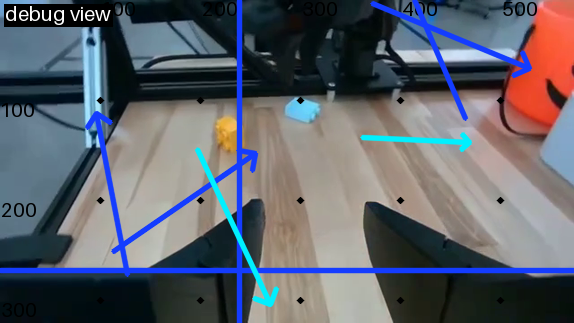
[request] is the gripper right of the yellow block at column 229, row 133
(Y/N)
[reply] Y
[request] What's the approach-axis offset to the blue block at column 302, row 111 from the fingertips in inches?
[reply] That'd be 12.1 inches.
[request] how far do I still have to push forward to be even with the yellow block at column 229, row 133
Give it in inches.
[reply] 9.1 inches forward.
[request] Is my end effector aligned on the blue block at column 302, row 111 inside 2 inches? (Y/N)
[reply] Y
